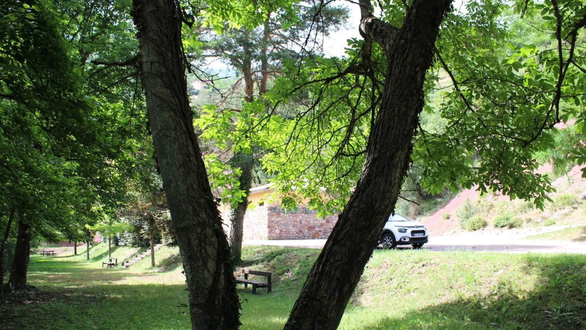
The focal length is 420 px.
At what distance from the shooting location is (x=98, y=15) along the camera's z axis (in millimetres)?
10914

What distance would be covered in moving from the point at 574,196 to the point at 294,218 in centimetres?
1536

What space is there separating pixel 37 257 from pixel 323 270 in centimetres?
4595

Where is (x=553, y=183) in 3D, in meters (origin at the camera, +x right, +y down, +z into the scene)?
(16.00, 1.15, 25.75)

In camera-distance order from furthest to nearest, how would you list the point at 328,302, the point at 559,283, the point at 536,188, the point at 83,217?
the point at 83,217
the point at 559,283
the point at 536,188
the point at 328,302

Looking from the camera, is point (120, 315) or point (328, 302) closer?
point (328, 302)

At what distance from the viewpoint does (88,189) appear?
27.3 feet

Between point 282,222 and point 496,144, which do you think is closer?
point 496,144

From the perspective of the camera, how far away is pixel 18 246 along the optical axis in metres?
13.5

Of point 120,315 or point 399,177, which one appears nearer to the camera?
point 399,177

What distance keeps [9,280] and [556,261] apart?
49.3 feet

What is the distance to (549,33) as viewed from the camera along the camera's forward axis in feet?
14.8

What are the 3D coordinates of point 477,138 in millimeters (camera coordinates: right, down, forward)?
(1931, -280, 4395)

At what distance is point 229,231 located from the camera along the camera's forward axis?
1969 centimetres

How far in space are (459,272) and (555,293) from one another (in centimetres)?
265

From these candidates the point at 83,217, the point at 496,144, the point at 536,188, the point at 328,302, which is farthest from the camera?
the point at 83,217

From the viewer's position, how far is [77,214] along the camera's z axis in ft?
31.4

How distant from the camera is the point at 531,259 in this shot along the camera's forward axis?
8.48 metres

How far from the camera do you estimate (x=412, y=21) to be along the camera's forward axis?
2.66 m

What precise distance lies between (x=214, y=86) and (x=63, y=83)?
1.82m

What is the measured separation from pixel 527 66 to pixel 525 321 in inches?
174

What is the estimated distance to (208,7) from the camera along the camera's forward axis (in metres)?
6.88

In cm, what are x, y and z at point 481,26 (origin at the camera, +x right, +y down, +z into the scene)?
(320, -235, 712)
